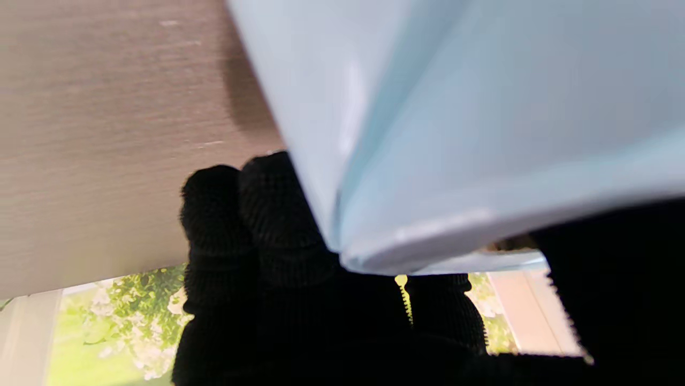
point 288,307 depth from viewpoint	8.0 cm.
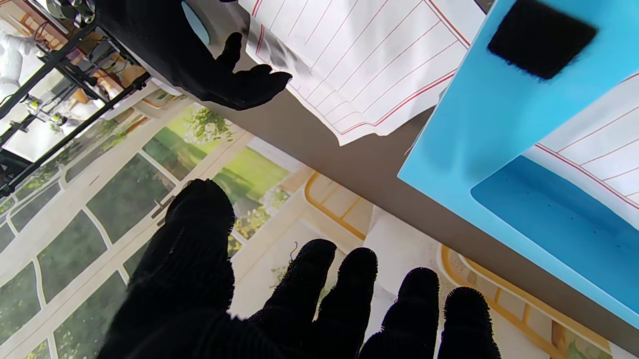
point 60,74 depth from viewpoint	160.2 cm.
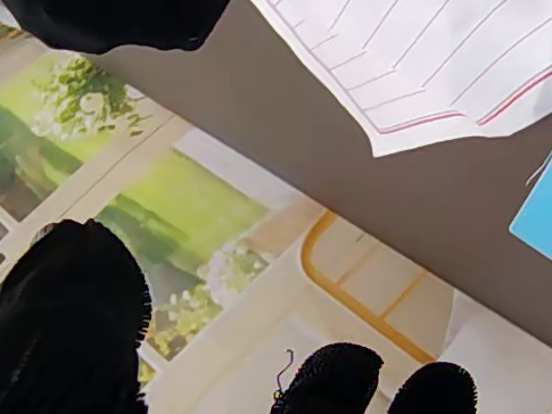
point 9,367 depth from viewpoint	6.7 cm.
